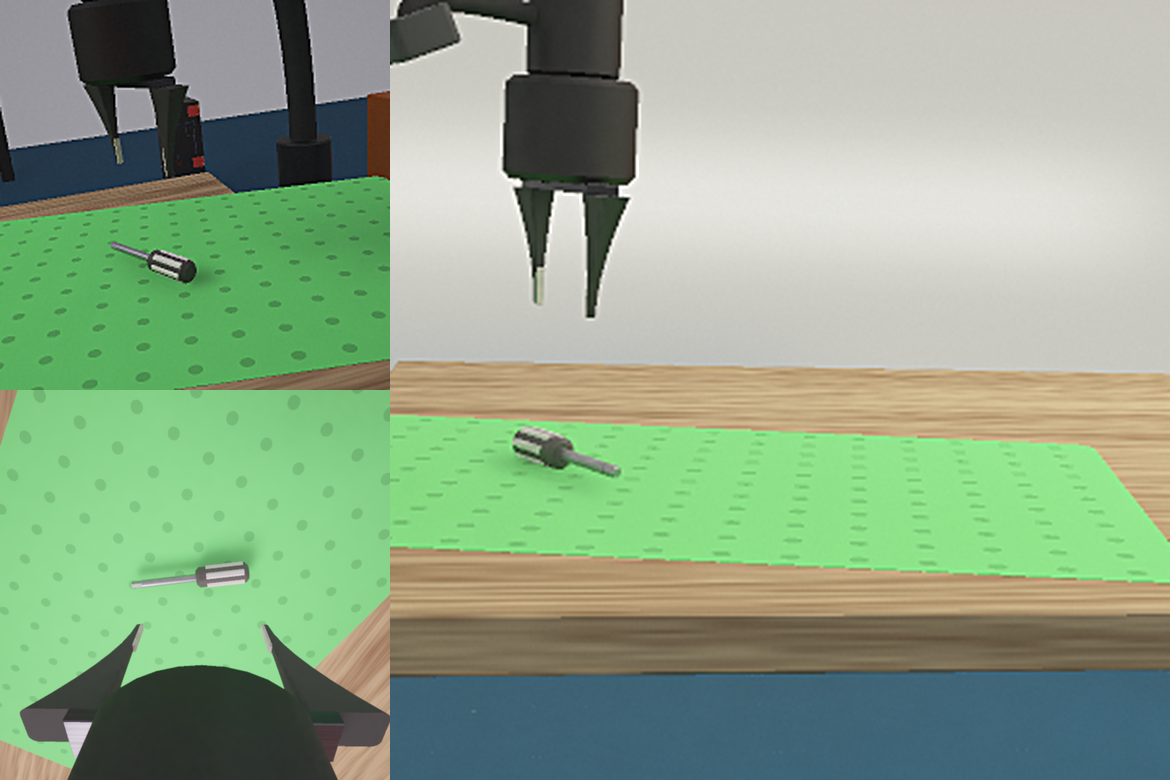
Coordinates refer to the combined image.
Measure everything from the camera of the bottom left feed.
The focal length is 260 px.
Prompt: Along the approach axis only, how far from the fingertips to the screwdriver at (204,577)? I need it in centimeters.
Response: The axial distance from the jaws to the screwdriver at (204,577) is 8.0cm.

